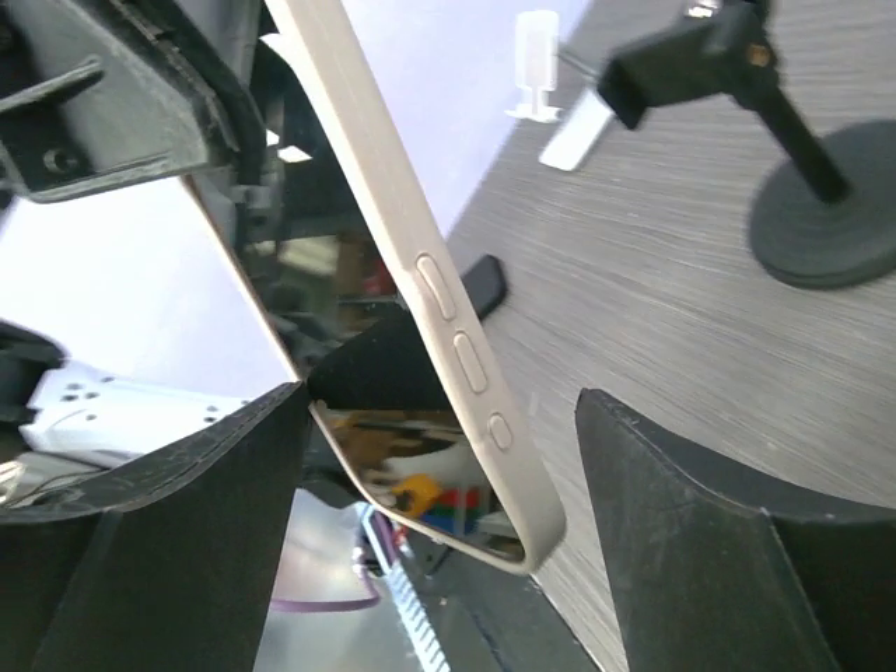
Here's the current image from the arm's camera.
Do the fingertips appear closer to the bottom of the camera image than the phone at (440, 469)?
No
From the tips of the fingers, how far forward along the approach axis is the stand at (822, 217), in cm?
18.5 cm
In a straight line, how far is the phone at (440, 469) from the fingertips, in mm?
27 mm
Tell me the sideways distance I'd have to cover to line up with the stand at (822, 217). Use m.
Right by 0.228 m
